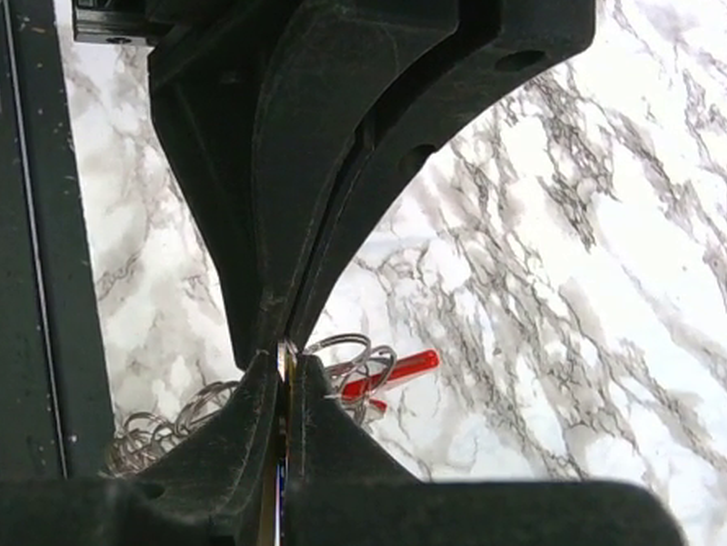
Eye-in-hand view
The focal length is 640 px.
Which of these is closer to the viewer: pixel [263, 303] or pixel [118, 161]?
[A] pixel [118, 161] [B] pixel [263, 303]
-> [B] pixel [263, 303]
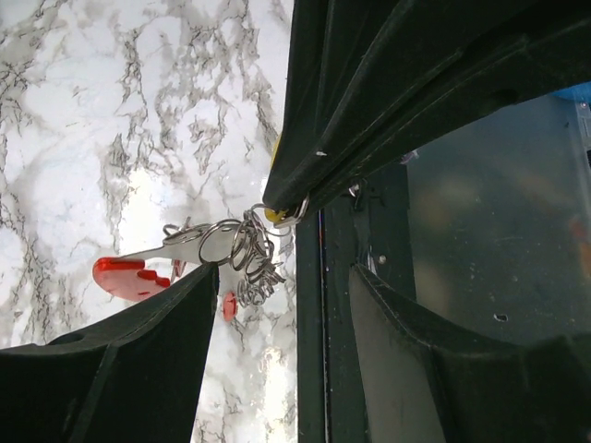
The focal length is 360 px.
Which of these is closer to the viewer: pixel [322, 128] or pixel [67, 344]?
[A] pixel [67, 344] [B] pixel [322, 128]
-> [A] pixel [67, 344]
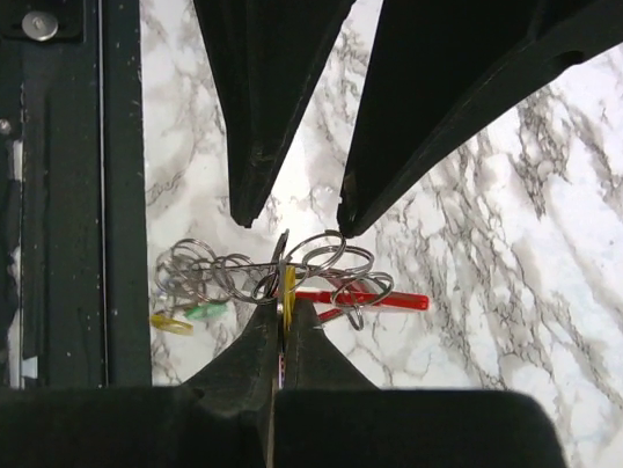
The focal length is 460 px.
Which of these is closer to the viewer: pixel [485, 88] or pixel [55, 269]?
[A] pixel [55, 269] [B] pixel [485, 88]
-> [B] pixel [485, 88]
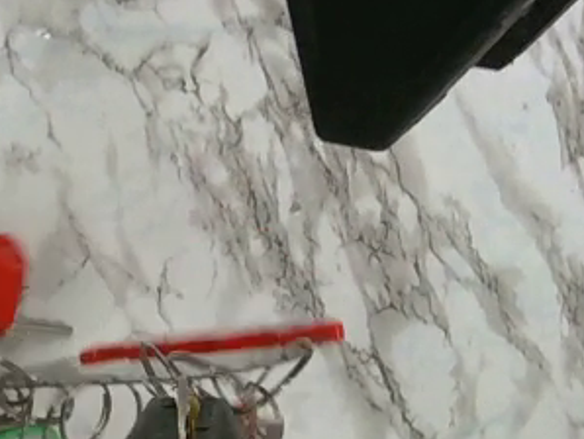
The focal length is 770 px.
Which of these is closer to the viewer: pixel [232, 322] or pixel [453, 30]?
[A] pixel [232, 322] [B] pixel [453, 30]
-> [B] pixel [453, 30]
